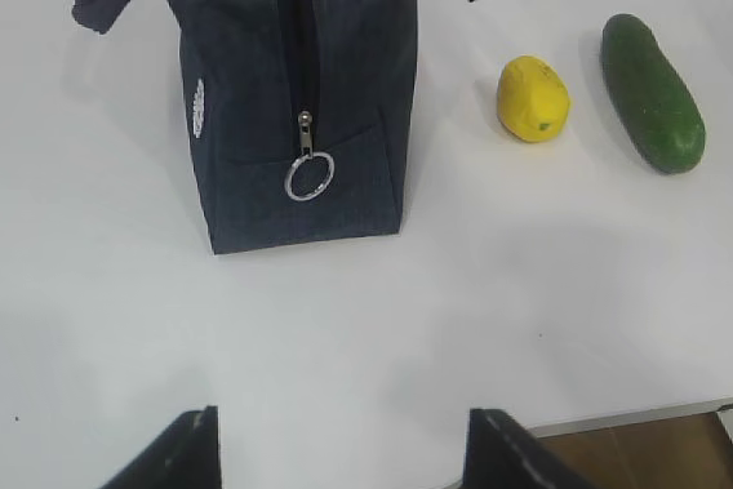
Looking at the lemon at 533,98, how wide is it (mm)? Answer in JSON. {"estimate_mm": 53}
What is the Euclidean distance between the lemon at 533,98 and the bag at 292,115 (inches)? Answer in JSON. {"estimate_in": 8.0}
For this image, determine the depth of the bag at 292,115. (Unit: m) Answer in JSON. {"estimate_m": 0.361}
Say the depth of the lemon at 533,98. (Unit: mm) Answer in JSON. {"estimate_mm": 466}
